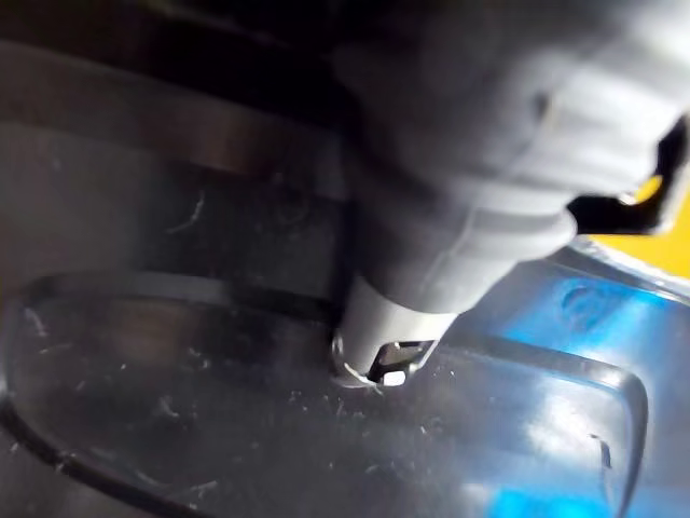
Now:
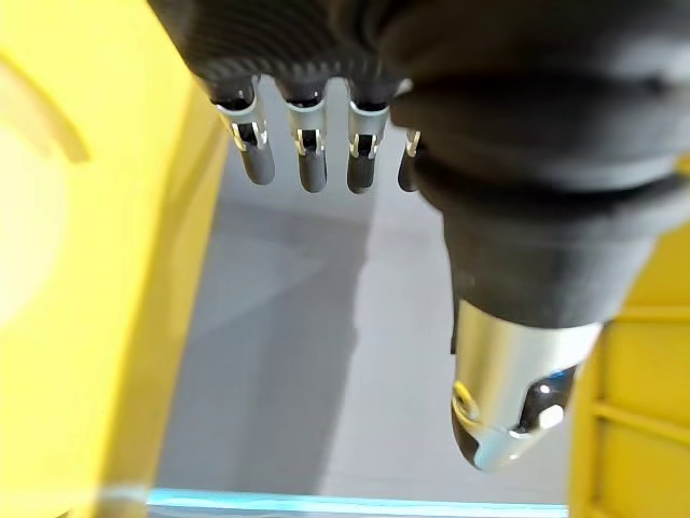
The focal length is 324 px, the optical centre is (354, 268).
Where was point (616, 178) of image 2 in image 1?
moved
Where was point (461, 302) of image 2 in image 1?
on the gripper
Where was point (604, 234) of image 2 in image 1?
moved
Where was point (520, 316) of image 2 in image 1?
on the gripper
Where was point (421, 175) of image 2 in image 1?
on the gripper
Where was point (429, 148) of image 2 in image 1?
on the gripper
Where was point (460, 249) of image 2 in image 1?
on the gripper
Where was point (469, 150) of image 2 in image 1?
on the gripper
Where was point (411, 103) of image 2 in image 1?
on the gripper
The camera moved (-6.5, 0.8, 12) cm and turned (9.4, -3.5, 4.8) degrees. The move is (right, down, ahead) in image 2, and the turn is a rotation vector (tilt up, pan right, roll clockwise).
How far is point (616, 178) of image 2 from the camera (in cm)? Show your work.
Same point in image 1: it moved, so can't triangulate
Depth ≈ 5.6 cm
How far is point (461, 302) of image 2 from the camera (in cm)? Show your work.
Same point in image 1: it moves with the camera, so can't triangulate
Depth ≈ 9.6 cm
